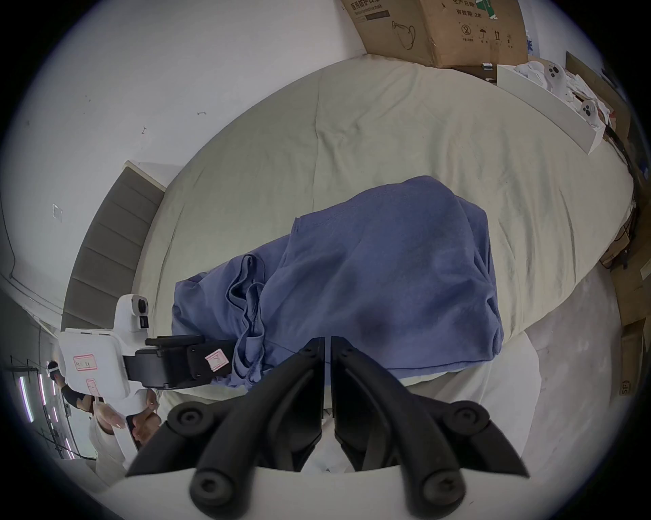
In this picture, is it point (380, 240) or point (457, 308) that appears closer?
point (457, 308)

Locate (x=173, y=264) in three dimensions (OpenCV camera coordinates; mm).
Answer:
(-379, 11, 384)

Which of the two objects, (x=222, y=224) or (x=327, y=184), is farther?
(x=222, y=224)

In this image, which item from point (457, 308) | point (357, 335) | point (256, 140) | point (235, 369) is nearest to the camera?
point (457, 308)

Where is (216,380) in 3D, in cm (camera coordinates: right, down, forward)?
(-10.9, 12.1, 14.8)

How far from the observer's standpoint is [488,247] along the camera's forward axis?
0.125m

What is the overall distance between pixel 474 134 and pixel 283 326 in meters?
0.356

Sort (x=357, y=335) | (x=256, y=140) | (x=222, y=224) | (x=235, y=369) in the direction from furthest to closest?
1. (x=256, y=140)
2. (x=222, y=224)
3. (x=235, y=369)
4. (x=357, y=335)

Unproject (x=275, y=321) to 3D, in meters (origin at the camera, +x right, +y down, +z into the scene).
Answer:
(-0.051, 0.062, 0.185)

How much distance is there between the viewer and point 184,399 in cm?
23.1

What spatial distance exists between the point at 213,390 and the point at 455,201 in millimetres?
366

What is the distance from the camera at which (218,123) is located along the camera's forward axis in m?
0.787

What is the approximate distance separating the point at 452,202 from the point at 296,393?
0.169m

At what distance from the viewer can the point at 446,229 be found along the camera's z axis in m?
0.127

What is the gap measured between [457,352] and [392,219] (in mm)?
116

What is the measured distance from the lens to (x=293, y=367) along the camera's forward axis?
0.074m

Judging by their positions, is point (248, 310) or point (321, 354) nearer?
point (321, 354)

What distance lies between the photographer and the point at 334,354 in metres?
0.086

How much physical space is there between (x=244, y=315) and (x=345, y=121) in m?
0.367

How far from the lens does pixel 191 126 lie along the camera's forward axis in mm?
734

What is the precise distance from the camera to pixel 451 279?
115 millimetres

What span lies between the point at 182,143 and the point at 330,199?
3.922ft

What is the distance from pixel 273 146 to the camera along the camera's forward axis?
0.375 metres
